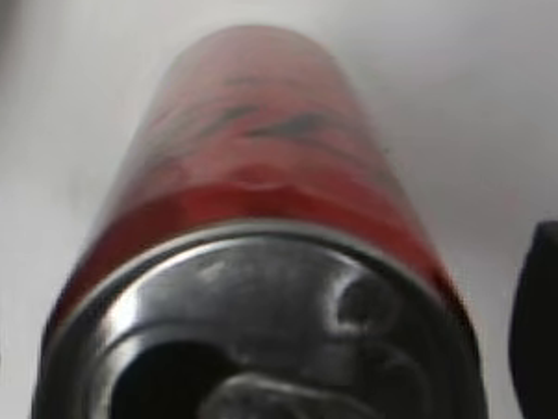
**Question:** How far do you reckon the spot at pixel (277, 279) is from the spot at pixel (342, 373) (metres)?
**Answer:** 0.012 m

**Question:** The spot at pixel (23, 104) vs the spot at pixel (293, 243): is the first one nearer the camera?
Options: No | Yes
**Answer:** No

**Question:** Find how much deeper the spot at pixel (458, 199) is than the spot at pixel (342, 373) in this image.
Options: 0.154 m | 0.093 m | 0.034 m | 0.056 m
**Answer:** 0.154 m

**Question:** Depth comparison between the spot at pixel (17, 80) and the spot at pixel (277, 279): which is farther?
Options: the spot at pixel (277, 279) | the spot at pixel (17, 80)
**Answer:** the spot at pixel (17, 80)

